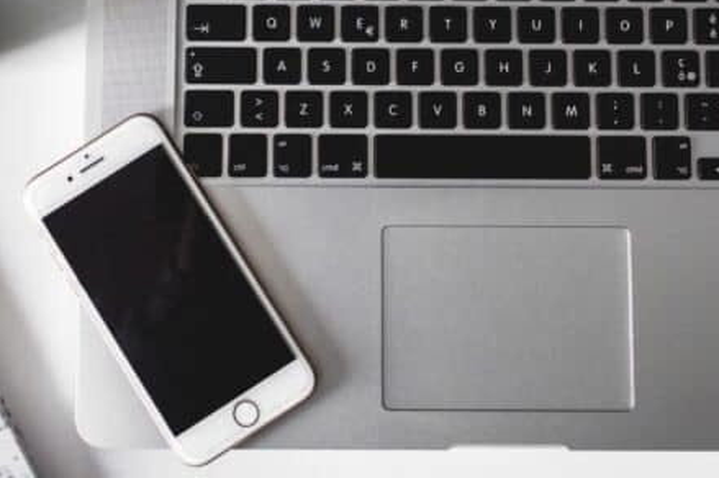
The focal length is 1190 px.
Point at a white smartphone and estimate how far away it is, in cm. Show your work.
Position in the image: (171, 290)
Edges: (85, 146), (253, 431)
Apparent span = sqrt((253 - 85)^2 + (431 - 146)^2) = 331 px
Physical span ≈ 14.0 cm
Depth = focal length * physical span / apparent span = 1190 * 14.0 / 331 = 50.3 cm
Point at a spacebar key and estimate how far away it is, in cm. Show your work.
Position in the image: (482, 157)
Edges: (374, 156), (592, 159)
Apparent span = sqrt((592 - 374)^2 + (159 - 156)^2) = 218 px
Physical span ≈ 9.1 cm
Depth = focal length * physical span / apparent span = 1190 * 9.1 / 218 = 49.7 cm
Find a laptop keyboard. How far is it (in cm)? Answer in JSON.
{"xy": [503, 58], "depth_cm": 49.8}
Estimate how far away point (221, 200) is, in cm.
49.9
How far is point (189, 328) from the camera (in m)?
0.505
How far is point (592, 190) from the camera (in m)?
0.498
